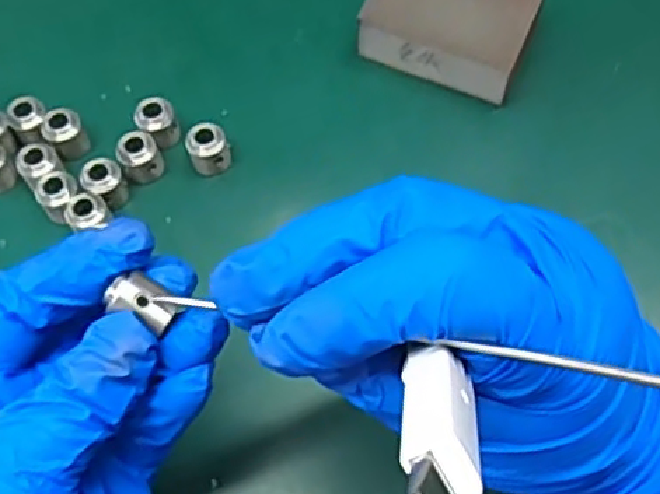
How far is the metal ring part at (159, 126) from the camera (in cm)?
35.5
